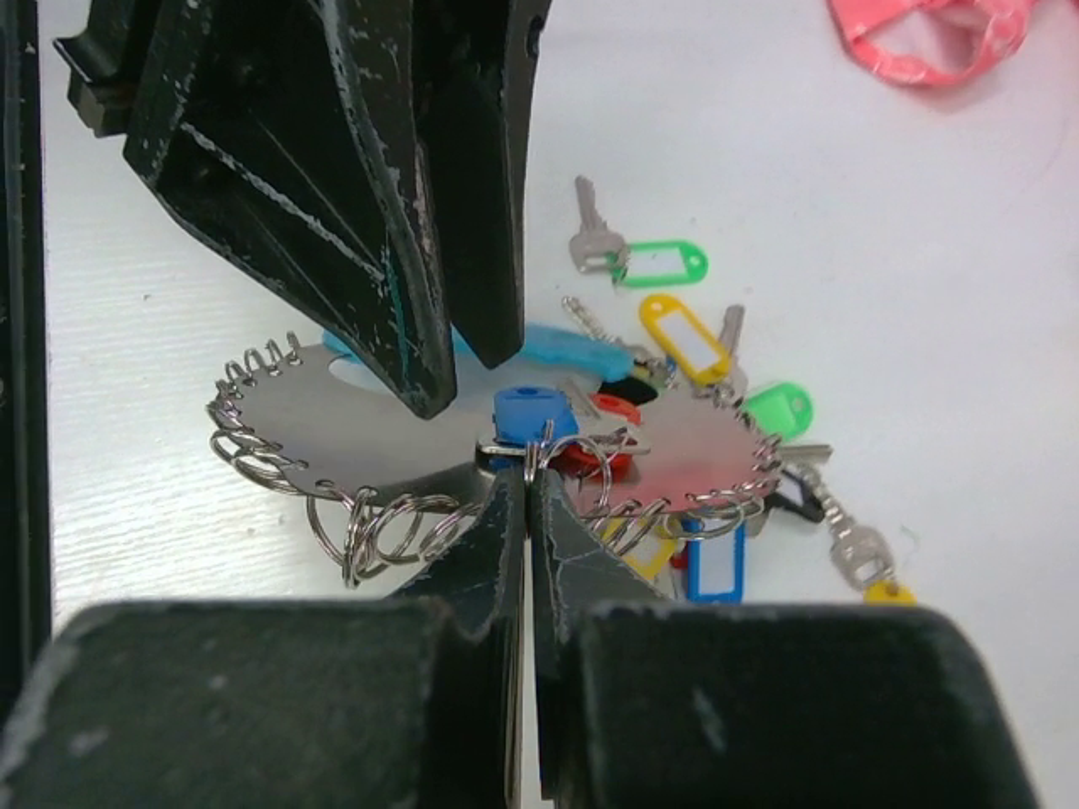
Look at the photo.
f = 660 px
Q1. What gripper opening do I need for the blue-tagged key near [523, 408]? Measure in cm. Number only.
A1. 2.0

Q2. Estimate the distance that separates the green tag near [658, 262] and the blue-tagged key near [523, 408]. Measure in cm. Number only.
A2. 15.7

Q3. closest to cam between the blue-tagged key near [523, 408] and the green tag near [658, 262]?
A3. blue-tagged key

